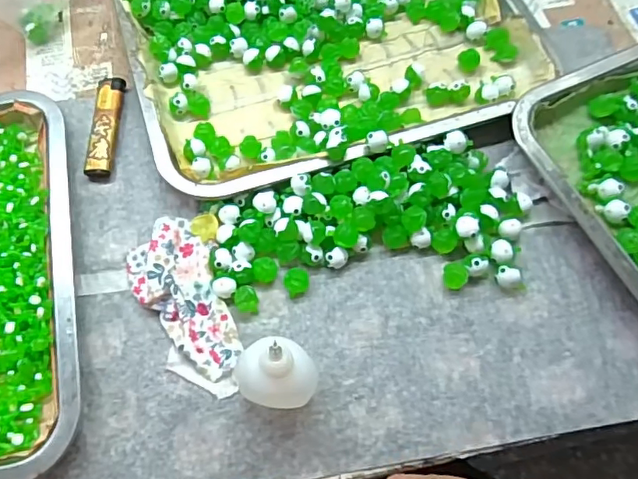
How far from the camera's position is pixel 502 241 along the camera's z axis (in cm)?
35.4

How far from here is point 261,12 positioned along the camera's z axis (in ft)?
1.325

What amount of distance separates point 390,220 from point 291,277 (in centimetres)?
7.5

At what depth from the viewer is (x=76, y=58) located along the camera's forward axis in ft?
1.297

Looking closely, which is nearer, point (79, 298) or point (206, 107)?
point (79, 298)

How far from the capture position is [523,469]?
0.970 m

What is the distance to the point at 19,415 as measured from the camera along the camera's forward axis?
29.2 cm

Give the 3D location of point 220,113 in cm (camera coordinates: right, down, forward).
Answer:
(-7.4, -9.4, 38.5)

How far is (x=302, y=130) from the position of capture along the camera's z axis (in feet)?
1.226

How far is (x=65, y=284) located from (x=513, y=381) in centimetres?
27.5

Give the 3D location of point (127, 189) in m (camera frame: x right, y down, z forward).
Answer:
(-0.135, -0.035, 0.359)

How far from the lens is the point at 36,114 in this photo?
1.168ft

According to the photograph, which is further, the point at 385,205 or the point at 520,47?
the point at 520,47

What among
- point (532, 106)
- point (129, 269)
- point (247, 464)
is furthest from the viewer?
point (532, 106)

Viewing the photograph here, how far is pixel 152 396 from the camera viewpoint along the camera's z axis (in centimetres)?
31.2

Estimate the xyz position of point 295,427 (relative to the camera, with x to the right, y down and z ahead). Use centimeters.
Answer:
(-1.5, 10.7, 31.5)

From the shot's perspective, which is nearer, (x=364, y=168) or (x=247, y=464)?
(x=247, y=464)

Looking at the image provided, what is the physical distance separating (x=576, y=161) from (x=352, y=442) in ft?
0.793

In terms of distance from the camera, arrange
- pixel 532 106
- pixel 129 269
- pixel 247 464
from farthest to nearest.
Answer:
pixel 532 106 → pixel 129 269 → pixel 247 464

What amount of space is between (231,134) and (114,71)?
115mm

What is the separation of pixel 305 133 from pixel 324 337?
0.142m

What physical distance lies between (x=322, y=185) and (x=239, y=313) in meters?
0.098

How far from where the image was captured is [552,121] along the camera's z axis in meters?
0.396
